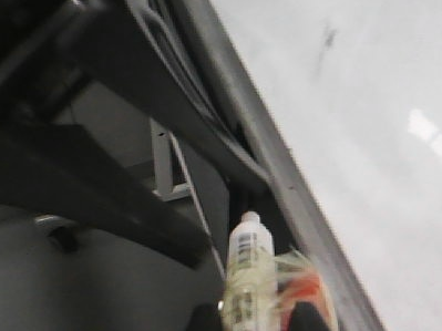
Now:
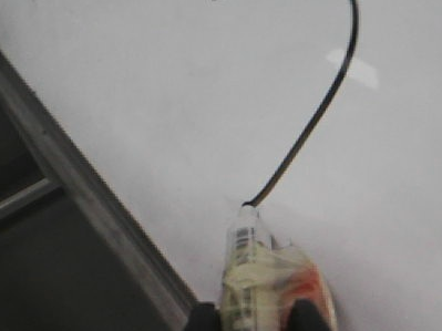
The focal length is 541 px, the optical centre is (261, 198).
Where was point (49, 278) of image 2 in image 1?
[127, 284]
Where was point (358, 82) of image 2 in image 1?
out of view
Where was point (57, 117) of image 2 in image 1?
[308, 178]
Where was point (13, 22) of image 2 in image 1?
[288, 84]
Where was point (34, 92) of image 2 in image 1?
[291, 149]
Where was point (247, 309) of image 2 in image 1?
moved
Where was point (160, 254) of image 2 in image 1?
out of view
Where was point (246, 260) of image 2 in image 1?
moved
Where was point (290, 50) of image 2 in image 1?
out of view
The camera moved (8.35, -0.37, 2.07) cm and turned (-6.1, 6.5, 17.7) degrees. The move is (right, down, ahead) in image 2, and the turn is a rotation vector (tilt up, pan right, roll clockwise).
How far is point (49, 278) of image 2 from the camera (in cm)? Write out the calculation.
Same point in image 1: (127, 284)
Lens distortion: small
Without the rotation = (127, 284) rotated by (6.1, -6.5, -17.7) degrees = (88, 275)
Shift in x = 88 - 49 = 39 px
Pixels from centre = 88 - 261 = -173 px
Depth = (focal length * move right - pixels from centre * move ahead) / shift = (541 * 8.35 - (-173) * 2.07) / 39 = (4517.35 - (-358.11)) / 39 = 4875.46 / 39 = 125.0 cm
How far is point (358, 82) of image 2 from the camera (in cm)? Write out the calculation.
Same point in image 1: out of view, so can't triangulate
Depth ~ 17.0 cm
